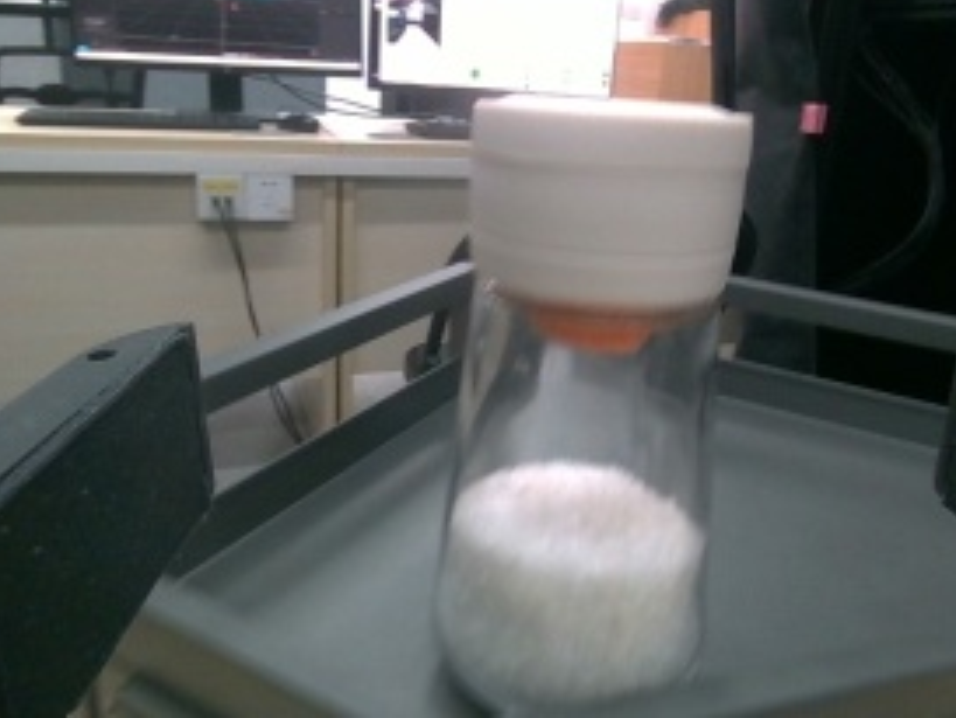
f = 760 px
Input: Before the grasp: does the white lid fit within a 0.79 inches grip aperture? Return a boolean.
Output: false
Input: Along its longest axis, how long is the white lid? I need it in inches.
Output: It's 2.3 inches long.
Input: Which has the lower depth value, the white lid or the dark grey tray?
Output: The white lid.
